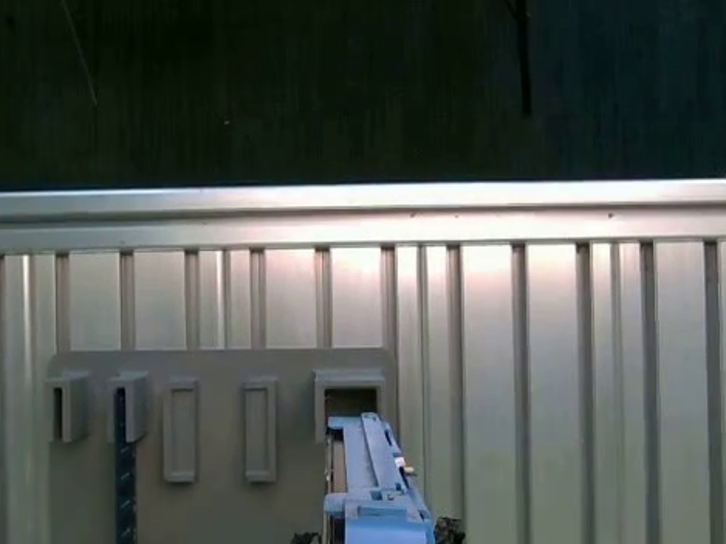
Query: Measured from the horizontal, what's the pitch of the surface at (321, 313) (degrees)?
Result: 0°
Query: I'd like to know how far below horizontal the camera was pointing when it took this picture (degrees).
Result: 86°
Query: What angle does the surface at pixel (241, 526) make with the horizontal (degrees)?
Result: 2°
